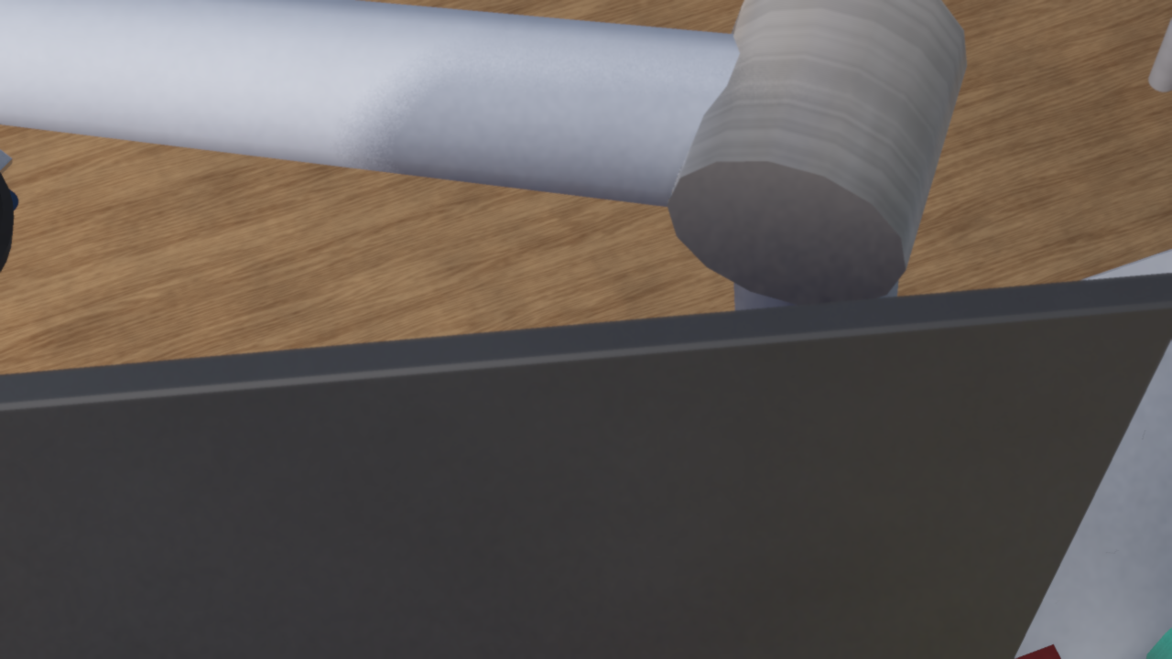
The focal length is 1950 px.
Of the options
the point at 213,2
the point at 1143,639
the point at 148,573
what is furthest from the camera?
the point at 1143,639

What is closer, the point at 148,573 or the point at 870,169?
the point at 148,573

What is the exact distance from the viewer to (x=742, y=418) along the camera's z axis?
0.408 m

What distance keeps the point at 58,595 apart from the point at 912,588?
0.693 feet

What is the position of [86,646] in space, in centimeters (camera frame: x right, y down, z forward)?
(-12.4, 7.8, 48.3)

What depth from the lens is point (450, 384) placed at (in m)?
0.384

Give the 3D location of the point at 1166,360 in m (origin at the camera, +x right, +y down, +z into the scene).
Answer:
(0.283, 0.015, 0.952)

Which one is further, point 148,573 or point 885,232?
point 885,232

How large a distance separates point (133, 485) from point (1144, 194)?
1662 millimetres

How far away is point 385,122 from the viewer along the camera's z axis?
563 mm

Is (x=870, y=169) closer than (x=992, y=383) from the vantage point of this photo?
No

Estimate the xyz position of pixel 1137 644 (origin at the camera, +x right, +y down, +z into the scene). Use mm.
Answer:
(248, 142, 879)

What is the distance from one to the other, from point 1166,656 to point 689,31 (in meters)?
0.327

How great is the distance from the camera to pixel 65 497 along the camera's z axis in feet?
1.349

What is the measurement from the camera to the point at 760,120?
507 millimetres

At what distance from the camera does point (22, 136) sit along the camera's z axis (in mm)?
1988

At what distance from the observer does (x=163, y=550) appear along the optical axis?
0.439 meters

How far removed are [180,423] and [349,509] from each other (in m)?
0.054

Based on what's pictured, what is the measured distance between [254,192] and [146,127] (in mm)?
1364

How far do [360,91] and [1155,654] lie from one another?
373mm

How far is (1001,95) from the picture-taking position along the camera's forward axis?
6.545 feet

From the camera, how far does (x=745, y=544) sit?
46.6 cm

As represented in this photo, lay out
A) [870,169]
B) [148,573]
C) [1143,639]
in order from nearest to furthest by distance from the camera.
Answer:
[148,573], [870,169], [1143,639]
